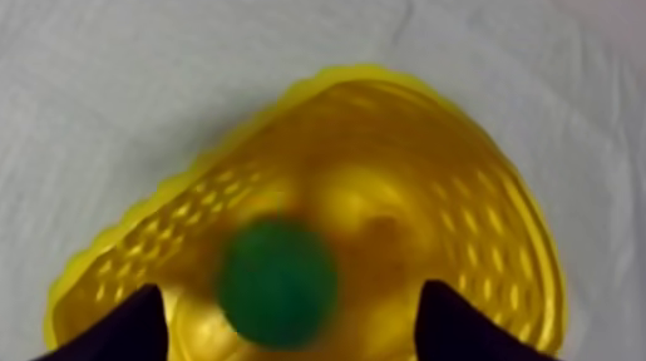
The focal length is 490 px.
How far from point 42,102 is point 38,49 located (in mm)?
35

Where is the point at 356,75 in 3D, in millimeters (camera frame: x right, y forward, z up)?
(13, 188, 41)

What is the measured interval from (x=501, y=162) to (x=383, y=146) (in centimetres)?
6.7

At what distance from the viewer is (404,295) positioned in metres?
0.28

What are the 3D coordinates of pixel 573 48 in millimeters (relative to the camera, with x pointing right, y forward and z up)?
(191, 326, 101)

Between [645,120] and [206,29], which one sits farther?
[645,120]

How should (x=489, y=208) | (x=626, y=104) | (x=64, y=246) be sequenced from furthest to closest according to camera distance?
(x=626, y=104) → (x=64, y=246) → (x=489, y=208)

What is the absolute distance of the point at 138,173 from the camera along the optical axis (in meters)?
0.27

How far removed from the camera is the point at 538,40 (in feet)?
1.05

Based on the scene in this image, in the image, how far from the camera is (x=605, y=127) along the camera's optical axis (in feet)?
1.07

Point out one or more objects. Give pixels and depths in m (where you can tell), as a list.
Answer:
- yellow plastic basket [492,216]: 0.232 m
- green toy pear [277,283]

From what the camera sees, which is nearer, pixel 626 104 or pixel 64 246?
pixel 64 246

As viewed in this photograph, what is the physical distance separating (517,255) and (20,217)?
0.28 metres

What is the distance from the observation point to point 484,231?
9.61 inches

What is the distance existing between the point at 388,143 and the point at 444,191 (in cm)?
4.0

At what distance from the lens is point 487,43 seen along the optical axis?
0.31 m

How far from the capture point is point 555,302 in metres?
0.21

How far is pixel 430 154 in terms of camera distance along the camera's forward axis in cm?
23.9
